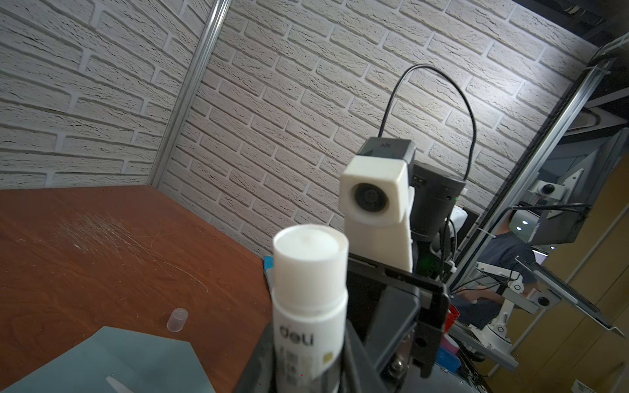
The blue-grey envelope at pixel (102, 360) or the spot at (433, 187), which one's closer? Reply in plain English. Pretty sure it's the spot at (433, 187).
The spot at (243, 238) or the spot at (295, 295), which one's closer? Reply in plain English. Pretty sure it's the spot at (295, 295).
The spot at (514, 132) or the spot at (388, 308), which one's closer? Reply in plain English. Pretty sure it's the spot at (388, 308).
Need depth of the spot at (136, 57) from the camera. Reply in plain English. Estimated at 58.3 centimeters.
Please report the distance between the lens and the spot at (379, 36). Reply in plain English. It's roughly 64.4 centimeters from the lens.
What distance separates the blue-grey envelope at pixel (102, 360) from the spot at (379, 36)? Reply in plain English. About 88.1 centimeters apart.
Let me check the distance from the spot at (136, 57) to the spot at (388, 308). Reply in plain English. 79.5 centimeters or so.
